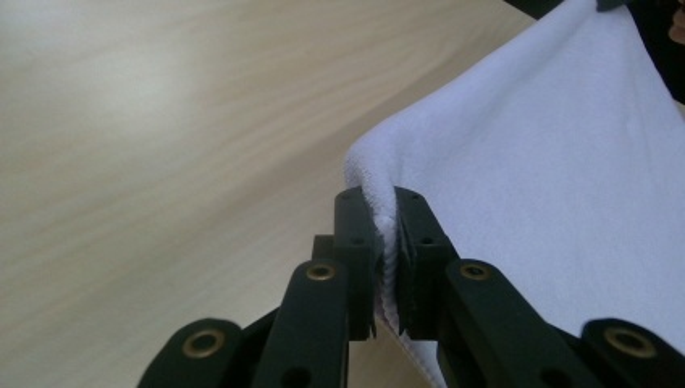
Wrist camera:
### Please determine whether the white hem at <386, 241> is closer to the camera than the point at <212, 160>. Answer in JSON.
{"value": true}

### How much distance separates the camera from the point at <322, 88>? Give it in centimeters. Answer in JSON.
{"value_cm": 28.6}

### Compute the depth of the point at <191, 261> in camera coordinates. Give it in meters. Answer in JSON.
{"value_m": 0.175}

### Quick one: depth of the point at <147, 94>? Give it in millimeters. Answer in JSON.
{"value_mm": 236}

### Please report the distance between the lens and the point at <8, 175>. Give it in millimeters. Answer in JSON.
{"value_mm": 179}

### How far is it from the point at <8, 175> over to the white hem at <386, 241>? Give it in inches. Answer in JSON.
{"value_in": 8.0}

